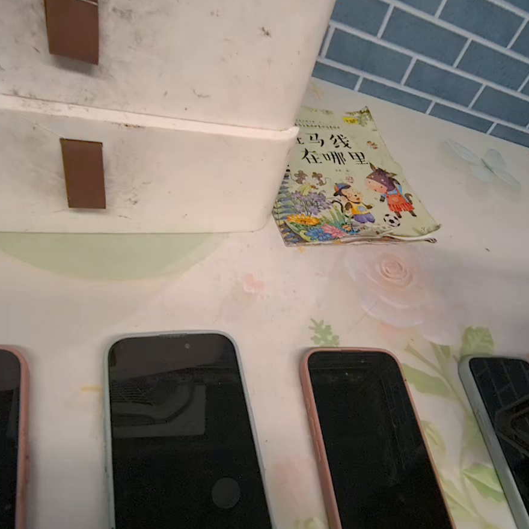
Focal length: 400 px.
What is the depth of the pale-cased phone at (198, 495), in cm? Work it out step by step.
Physical size ≈ 7.1 cm
Edge pixels: (112, 502), (265, 490)
Size in pixels = √((265 - 112)² + (502 - 490)²) = 153 px
Depth = focal length · physical size / size in pixels = 400 · 7.1 / 153 = 18.6 cm
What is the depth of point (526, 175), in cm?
58.2
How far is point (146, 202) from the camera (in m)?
0.261
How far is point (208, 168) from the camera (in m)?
0.258
